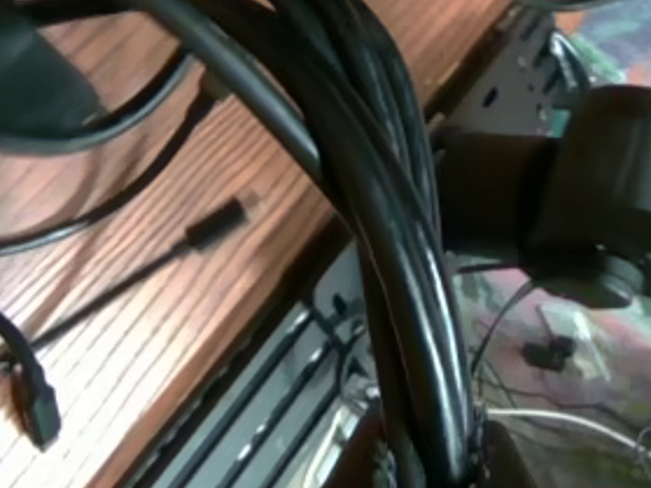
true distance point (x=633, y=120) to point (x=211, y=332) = 20 centimeters
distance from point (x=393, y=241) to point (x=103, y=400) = 25 centimeters
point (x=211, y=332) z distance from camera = 34 centimeters
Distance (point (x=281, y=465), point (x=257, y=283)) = 8 centimeters
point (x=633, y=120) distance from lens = 28 centimeters
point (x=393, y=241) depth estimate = 9 centimeters
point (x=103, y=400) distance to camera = 31 centimeters
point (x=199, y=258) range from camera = 33 centimeters
